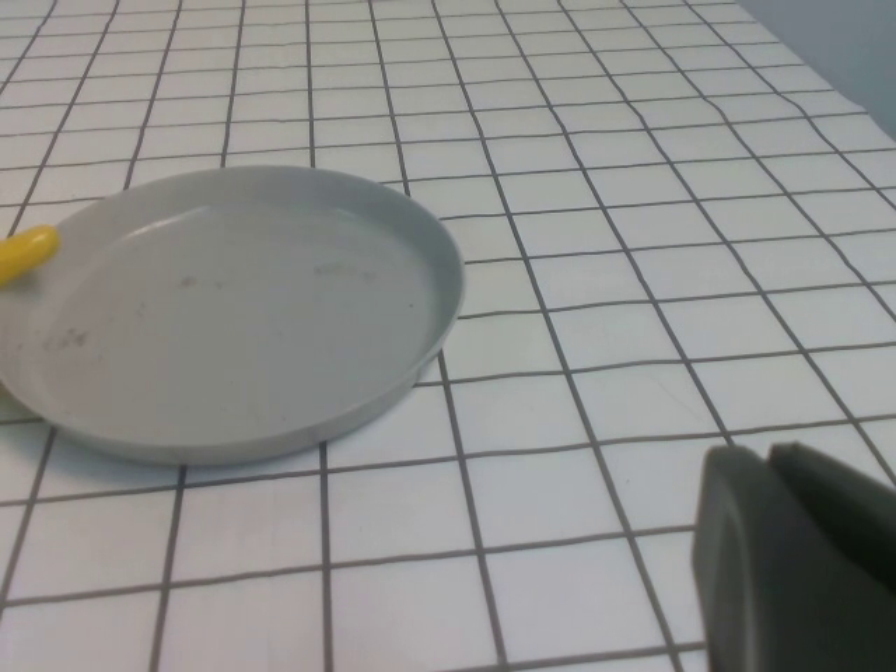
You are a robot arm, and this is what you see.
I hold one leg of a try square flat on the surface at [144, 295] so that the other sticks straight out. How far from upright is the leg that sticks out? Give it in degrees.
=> 1
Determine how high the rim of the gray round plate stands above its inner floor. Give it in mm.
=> 15
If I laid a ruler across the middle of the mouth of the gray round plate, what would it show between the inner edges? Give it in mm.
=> 186
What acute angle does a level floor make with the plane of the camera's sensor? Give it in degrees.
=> 51
